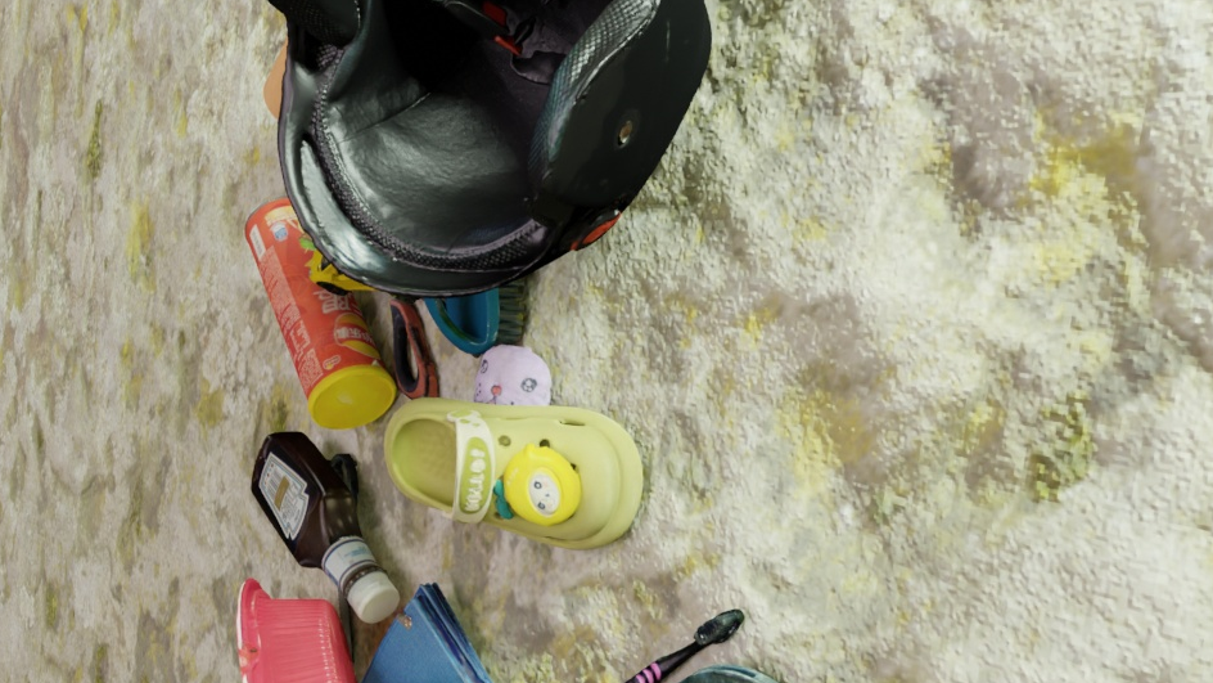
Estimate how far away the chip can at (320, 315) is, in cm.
98.9
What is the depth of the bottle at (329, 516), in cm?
96.3
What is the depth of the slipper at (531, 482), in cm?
74.6
